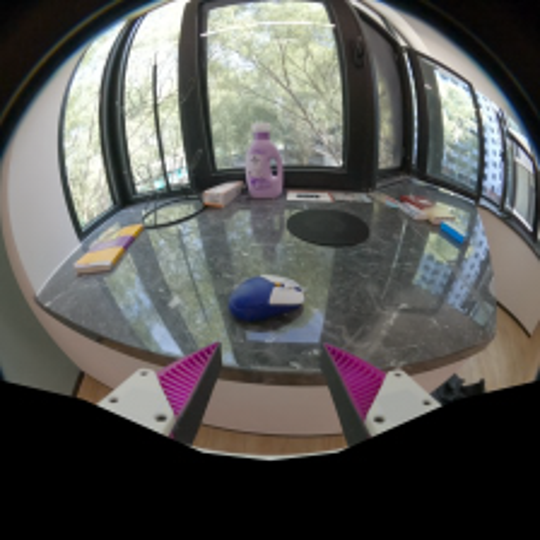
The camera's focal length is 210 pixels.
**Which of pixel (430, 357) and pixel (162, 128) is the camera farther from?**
Pixel (162, 128)

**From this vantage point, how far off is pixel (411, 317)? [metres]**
Approx. 0.268 m

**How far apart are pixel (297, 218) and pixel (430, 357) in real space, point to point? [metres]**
Approx. 0.468 m

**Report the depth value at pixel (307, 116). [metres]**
Approx. 0.650 m

